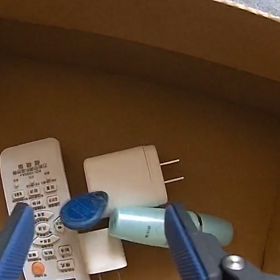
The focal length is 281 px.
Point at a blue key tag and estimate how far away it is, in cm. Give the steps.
Position in the image: (82, 209)
Edge pixels: (60, 217), (106, 207)
Apparent size = √((106 − 60)² + (217 − 207)²) = 47 px
Real size ≈ 2.9 cm
Depth = focal length × real size / apparent size = 281 × 2.9 / 47 = 17.3 cm
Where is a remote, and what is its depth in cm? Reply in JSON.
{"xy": [44, 221], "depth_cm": 18.5}
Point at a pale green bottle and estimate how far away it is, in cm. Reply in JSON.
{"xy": [152, 226], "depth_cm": 16.3}
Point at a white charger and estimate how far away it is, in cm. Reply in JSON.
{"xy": [128, 180], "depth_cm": 18.1}
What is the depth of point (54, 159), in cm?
19.2
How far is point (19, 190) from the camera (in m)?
0.188
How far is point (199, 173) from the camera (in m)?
0.204
